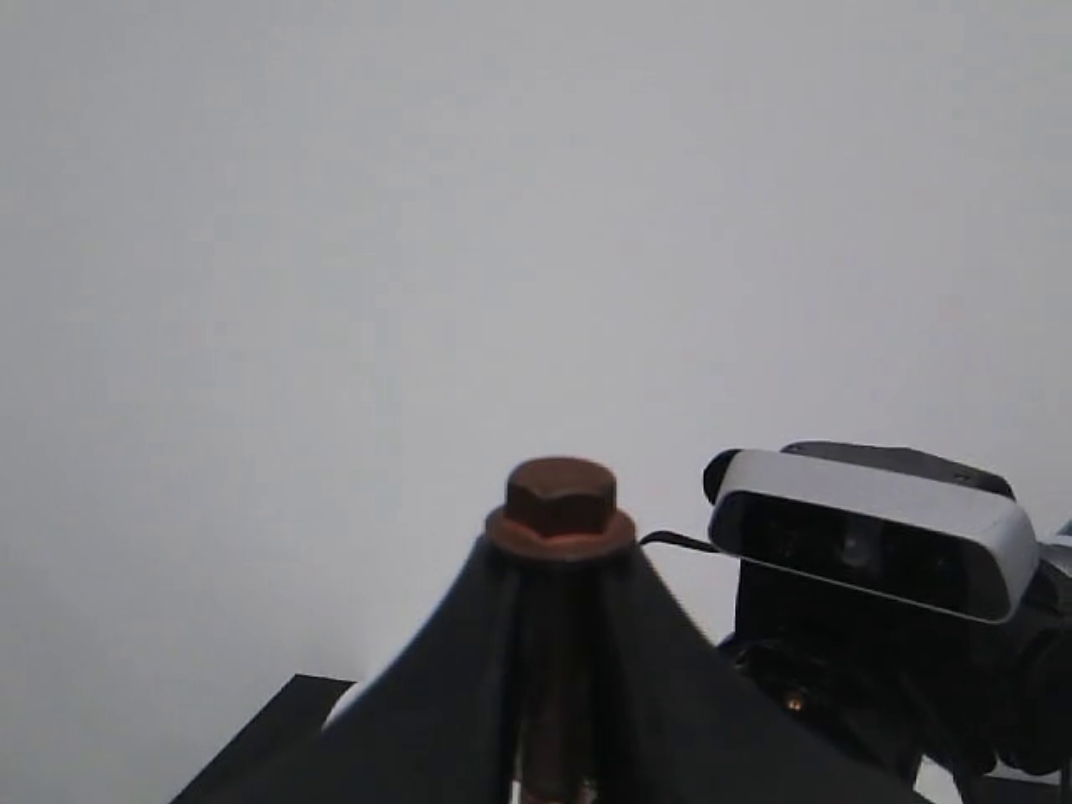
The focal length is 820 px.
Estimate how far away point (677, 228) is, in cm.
61.9
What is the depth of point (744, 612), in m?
0.23
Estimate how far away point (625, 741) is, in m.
0.08
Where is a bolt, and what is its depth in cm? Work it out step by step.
Position in the image: (556, 494)
Edges: (506, 497), (615, 497)
Size in the image = 615 - 506 = 109 px
True size ≈ 1.4 cm
Distance from the camera = focal length × true size / size in the image = 820 × 1.4 / 109 = 10.5 cm
